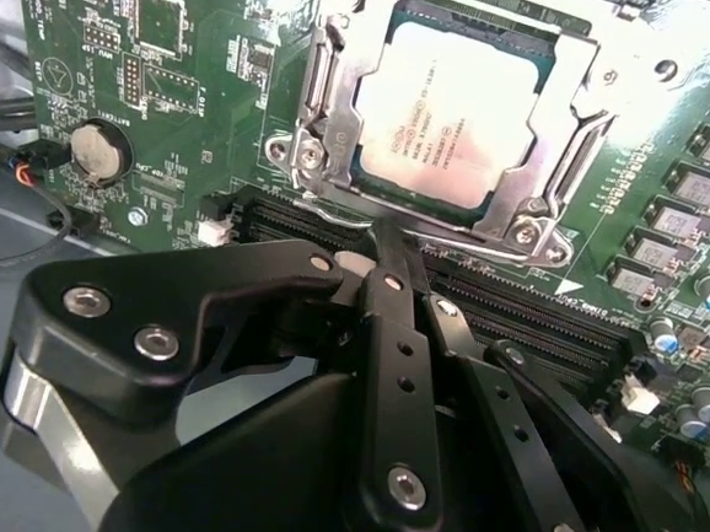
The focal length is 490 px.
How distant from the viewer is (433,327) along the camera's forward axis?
4.54 inches

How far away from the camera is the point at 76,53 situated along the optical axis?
0.165 metres

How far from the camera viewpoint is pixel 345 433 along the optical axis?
0.075 m

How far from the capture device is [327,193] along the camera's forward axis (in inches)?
6.29

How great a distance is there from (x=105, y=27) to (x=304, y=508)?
0.163 m

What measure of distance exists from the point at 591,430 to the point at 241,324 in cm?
7.4

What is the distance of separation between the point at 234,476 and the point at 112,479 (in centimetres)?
1.5

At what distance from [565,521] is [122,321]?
0.070 meters

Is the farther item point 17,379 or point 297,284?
point 297,284

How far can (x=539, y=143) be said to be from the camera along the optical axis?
0.432ft

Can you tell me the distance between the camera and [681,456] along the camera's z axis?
0.575ft

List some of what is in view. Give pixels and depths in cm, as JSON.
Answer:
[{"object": "cpu", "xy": [456, 118], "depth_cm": 13.3}]

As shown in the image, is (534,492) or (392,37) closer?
(534,492)

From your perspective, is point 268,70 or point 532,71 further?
point 268,70

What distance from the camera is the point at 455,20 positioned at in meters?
0.123

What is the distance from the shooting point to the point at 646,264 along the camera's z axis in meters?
0.140

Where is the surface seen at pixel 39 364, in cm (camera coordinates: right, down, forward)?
(-4.4, 1.4, 6.7)

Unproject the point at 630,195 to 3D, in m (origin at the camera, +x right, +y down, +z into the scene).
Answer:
(0.079, -0.020, 0.138)
